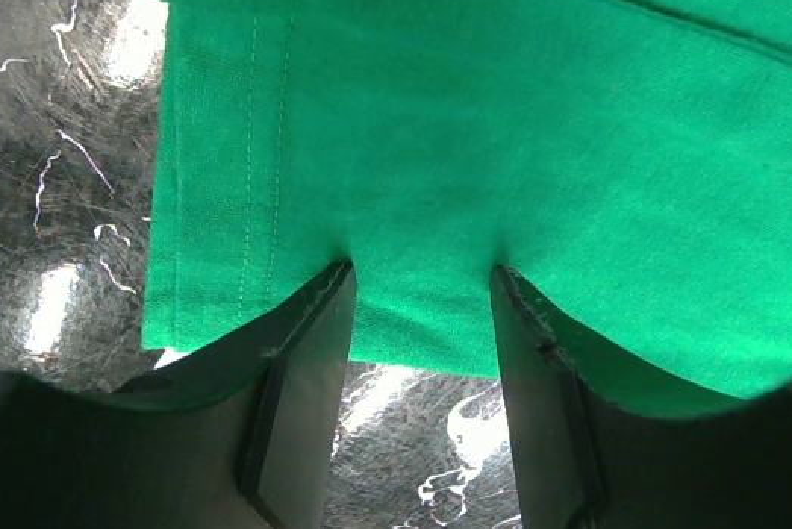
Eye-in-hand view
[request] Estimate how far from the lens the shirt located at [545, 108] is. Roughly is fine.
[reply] 12 cm
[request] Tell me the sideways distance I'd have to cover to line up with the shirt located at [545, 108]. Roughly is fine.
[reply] 3 cm to the right
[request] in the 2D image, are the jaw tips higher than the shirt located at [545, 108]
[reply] no
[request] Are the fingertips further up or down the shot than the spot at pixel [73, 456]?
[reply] up
